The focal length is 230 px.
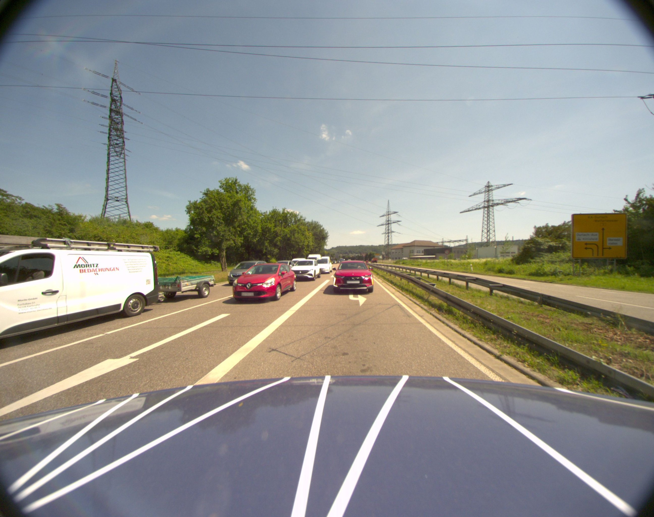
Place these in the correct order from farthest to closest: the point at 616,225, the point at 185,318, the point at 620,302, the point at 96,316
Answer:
the point at 616,225 > the point at 620,302 > the point at 185,318 > the point at 96,316

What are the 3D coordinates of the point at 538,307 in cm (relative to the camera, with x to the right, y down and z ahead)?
(604, 135, 661)

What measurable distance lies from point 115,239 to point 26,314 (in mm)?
24394

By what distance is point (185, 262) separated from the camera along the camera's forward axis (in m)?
28.8

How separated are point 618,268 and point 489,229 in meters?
52.6

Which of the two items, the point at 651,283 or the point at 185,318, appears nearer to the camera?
the point at 185,318

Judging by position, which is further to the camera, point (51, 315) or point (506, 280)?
point (506, 280)

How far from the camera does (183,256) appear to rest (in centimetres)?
2984

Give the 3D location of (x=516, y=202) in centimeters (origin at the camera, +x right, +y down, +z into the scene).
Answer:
(4942, -1541, 6025)

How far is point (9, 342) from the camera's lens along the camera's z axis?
424cm

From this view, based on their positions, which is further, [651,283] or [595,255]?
[595,255]

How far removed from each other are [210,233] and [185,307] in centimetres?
1255

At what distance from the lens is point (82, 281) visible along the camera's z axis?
5.43 meters

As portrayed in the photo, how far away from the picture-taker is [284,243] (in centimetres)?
4105

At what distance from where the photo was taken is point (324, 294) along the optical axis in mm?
10964

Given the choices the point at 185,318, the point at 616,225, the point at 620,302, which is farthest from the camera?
the point at 616,225

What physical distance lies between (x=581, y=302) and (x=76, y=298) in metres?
17.1

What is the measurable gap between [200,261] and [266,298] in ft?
91.3

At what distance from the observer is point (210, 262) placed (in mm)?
32998

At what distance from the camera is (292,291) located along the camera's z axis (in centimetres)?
1122

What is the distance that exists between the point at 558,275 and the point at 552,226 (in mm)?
19458

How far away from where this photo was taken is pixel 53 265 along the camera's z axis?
4.96 m

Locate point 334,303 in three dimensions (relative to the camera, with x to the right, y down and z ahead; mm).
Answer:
(232, 1625, 8796)
